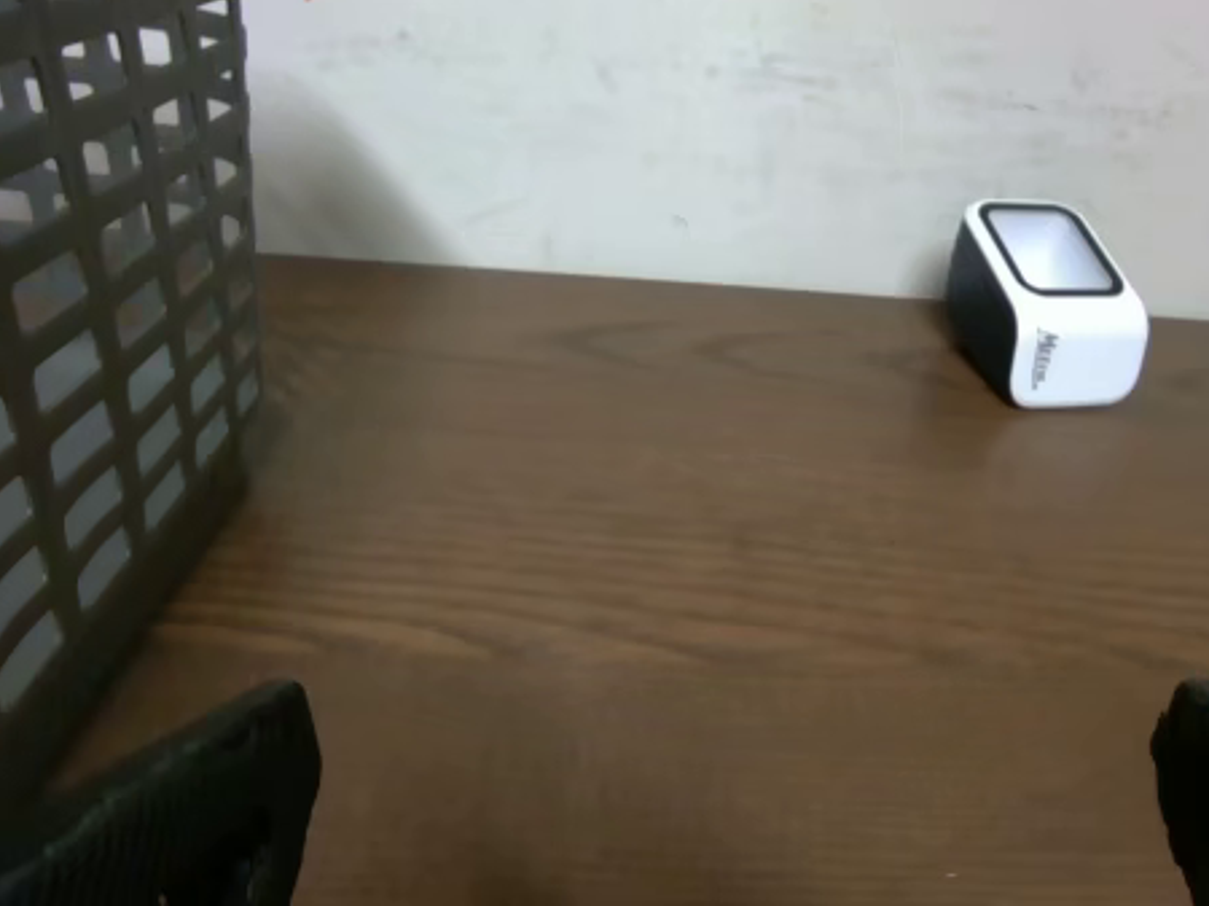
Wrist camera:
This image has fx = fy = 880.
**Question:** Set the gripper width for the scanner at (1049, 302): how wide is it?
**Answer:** 0.12 meters

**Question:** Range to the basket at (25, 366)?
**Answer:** 0.21 meters

